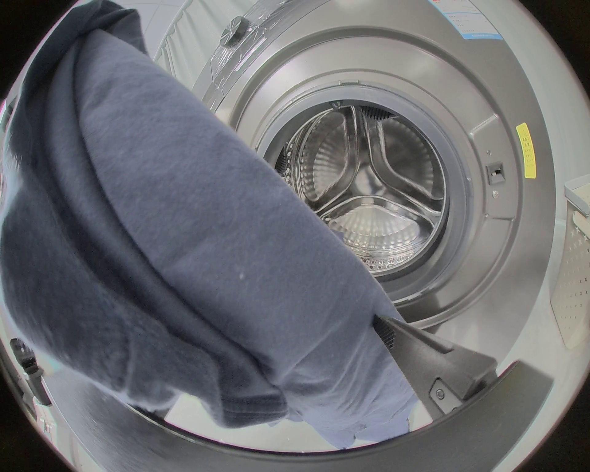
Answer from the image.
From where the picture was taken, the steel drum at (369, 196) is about 436 millimetres away.
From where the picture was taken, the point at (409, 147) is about 327 millimetres away.
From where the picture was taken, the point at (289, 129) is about 198 millimetres away.
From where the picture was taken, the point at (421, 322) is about 191 millimetres away.
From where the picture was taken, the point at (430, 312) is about 181 millimetres away.
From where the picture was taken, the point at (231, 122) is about 219 millimetres away.
